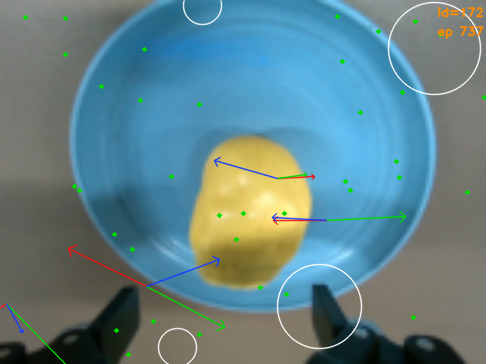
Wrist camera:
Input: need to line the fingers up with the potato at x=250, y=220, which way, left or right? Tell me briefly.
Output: Easy: right.
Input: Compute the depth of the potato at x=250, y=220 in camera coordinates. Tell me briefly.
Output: The camera is 14.6 centimetres from the potato at x=250, y=220.
